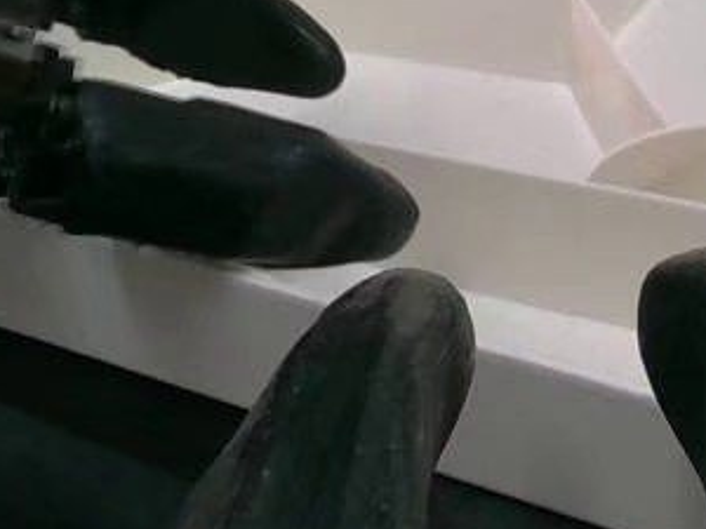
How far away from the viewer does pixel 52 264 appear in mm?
182

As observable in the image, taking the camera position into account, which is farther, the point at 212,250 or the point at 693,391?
the point at 212,250

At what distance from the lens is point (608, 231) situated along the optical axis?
0.514 feet

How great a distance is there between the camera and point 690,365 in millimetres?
85

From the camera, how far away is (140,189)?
0.152 metres

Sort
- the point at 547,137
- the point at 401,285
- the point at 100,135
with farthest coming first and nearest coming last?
the point at 547,137 > the point at 100,135 > the point at 401,285

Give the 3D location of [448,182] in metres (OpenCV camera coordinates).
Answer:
(0.017, -0.014, 0.162)

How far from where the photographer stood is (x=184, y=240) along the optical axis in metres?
0.157

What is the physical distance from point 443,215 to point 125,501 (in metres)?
0.071

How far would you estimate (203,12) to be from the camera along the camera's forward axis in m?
0.209

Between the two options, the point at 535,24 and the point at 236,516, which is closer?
the point at 236,516

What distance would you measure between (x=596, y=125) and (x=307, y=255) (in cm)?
10.9

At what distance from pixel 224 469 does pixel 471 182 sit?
100 mm

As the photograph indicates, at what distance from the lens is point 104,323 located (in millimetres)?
185

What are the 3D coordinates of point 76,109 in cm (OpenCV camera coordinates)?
(-4.1, -2.4, 14.8)

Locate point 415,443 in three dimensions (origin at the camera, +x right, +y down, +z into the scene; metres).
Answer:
(0.005, 0.013, 0.070)

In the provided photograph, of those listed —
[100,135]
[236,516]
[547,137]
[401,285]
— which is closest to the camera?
[236,516]

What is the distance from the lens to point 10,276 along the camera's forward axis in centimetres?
19.3

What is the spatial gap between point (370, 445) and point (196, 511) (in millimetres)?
13

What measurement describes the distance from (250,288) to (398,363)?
82 millimetres

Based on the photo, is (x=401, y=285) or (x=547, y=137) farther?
(x=547, y=137)

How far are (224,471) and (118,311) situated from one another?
0.114m

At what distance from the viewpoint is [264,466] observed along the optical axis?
0.068 meters
